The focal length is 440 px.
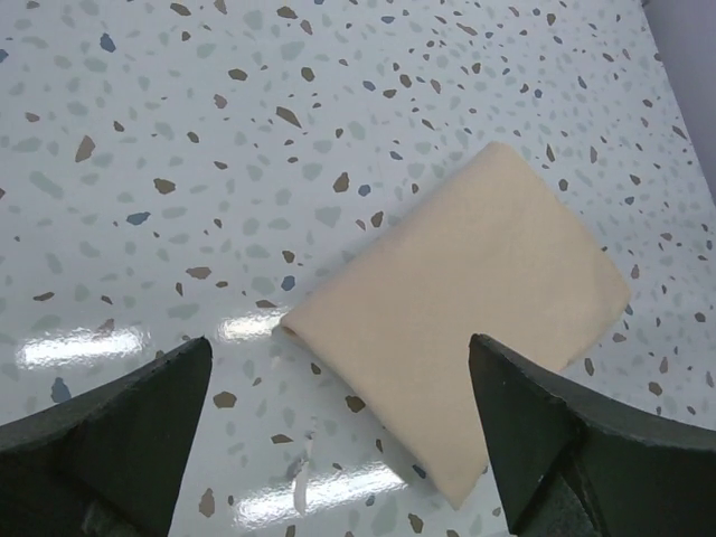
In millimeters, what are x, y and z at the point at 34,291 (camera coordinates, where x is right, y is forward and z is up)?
(-267, 348, -16)

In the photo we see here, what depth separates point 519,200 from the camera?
1.417ft

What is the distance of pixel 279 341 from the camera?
1.301 ft

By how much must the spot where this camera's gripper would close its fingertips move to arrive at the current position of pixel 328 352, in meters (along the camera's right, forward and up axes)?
(-0.021, 0.200, -0.040)

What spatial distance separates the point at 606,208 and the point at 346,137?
35.8cm

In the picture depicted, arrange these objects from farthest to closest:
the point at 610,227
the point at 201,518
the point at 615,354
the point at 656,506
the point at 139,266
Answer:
the point at 610,227
the point at 615,354
the point at 139,266
the point at 201,518
the point at 656,506

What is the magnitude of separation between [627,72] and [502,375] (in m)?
0.74

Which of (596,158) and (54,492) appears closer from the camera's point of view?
(54,492)

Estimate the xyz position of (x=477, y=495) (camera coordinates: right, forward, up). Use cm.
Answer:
(10.7, 41.6, -21.4)

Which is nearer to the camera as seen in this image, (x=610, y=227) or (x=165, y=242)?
(x=165, y=242)

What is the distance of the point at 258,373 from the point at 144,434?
11.47 inches

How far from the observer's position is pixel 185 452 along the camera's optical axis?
12.2 centimetres

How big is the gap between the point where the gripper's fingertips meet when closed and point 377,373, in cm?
21.4

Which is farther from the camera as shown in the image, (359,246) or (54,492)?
(359,246)

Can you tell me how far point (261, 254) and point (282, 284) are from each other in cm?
3.5

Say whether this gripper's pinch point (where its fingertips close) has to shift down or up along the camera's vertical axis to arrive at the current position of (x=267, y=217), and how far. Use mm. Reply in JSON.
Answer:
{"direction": "up", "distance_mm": 77}

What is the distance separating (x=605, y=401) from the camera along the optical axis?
9.1 centimetres

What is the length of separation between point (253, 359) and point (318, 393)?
0.07 m

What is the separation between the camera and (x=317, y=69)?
488 mm

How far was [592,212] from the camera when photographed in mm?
561

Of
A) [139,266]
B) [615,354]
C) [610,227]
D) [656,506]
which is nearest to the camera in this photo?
[656,506]

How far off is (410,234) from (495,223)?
0.286 ft

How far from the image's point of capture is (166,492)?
11.2 cm

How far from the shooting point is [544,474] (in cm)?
9.1

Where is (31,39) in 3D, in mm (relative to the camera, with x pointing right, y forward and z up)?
(-308, 399, 215)

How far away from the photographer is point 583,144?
1.931 ft

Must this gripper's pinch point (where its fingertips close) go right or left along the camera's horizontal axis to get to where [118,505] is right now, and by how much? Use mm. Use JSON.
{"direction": "left", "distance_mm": 43}
